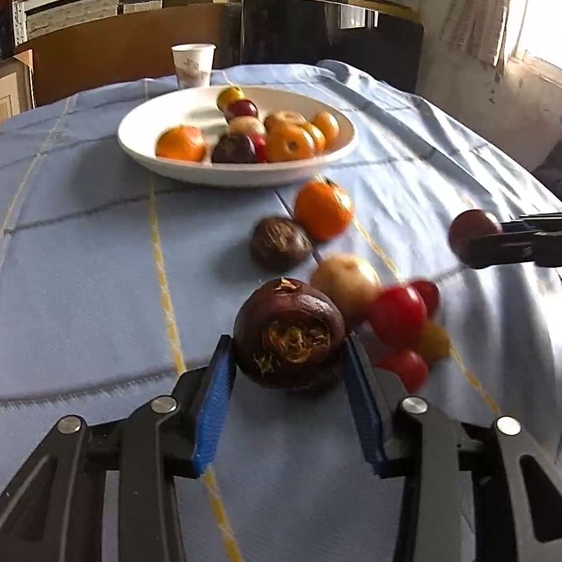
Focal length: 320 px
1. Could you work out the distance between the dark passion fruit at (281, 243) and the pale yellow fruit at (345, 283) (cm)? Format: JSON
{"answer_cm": 5.4}
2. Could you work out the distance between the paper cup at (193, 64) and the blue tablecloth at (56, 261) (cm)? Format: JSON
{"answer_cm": 39.5}
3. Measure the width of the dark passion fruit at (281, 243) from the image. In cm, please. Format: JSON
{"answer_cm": 3.8}
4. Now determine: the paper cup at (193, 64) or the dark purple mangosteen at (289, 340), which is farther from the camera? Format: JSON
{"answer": "paper cup"}
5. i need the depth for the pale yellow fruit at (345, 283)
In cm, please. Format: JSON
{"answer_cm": 17.1}
